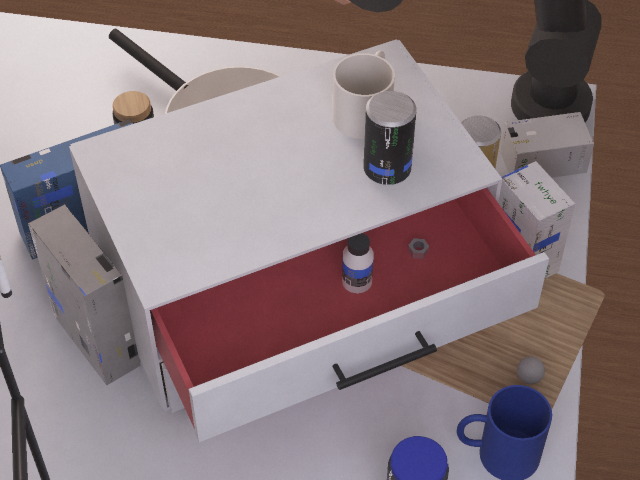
the nut at pixel (420, 244) further than 3 metres from cam
Write 1 for yes and 0 for no. 0
How far back from the lens is the spot at pixel (147, 17) in metres? Just the number. 3.68
What distance is the bottle at pixel (357, 264) from the camera at in metres? Just the number. 1.70
Compute the norm of the vector from the mug at pixel (515, 420) to the bottle at pixel (357, 264). Report lengths in metres. Just the number. 0.31
What's the camera's distance to the mug at pixel (515, 420) in metres? Just the number. 1.74
What's the depth of the spot at pixel (155, 65) in this frame in metres? Just the number. 2.14
How far would I have to move to get from the box at pixel (538, 211) to the spot at pixel (155, 65) in a straight line in metres? Just the number. 0.73
